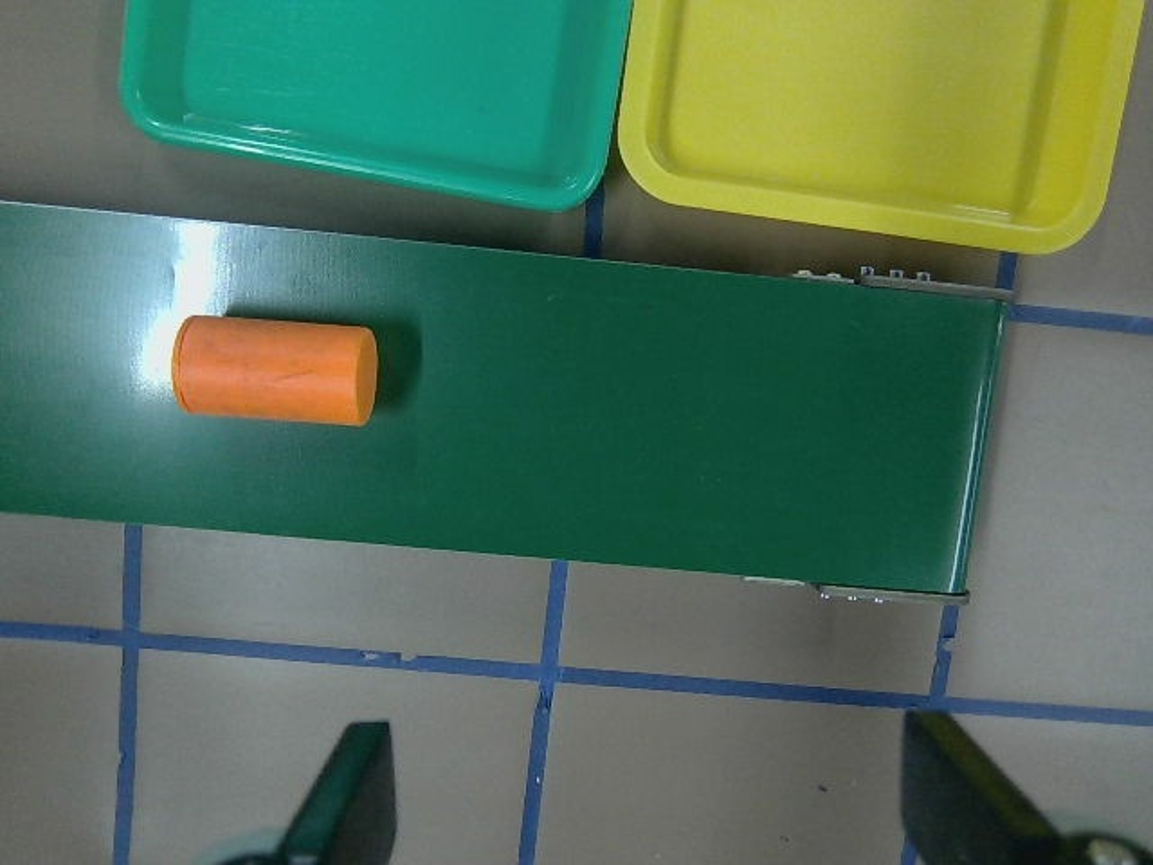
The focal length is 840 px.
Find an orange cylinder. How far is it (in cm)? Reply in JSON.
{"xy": [242, 368], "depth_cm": 37.8}
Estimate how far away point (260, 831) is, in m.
0.52
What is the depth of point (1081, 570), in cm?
50.6
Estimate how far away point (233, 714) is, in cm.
50.5
